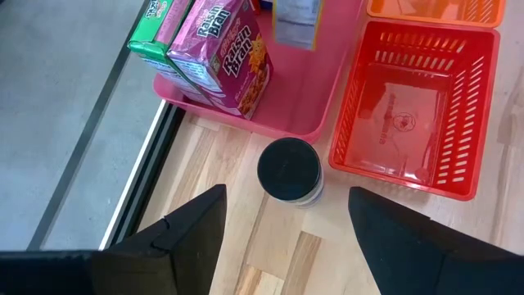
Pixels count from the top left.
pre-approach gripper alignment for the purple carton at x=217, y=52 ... left 4.8 centimetres; up 5.7 centimetres
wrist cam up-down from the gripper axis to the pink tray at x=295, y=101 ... up 0.3 centimetres
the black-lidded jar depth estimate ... 18.2 centimetres
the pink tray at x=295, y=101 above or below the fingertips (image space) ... above
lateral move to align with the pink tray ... right 2.6 centimetres
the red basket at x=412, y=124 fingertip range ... 22.5 centimetres
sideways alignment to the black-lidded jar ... right 0.7 centimetres
